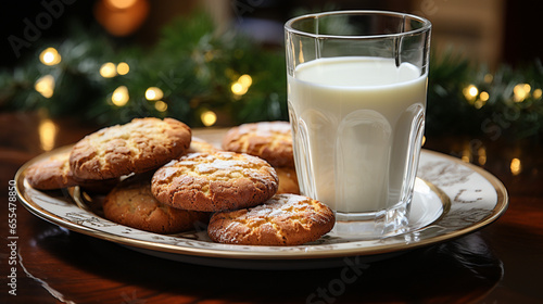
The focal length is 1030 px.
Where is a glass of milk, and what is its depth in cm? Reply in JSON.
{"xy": [358, 113], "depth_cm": 57.2}
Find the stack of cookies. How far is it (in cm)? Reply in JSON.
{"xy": [187, 185], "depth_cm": 54.2}
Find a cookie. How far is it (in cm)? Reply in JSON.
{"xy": [274, 223], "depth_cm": 52.6}
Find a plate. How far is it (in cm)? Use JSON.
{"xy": [432, 220], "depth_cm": 57.4}
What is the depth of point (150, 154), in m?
0.568
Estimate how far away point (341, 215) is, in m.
0.595
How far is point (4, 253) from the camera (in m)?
0.557
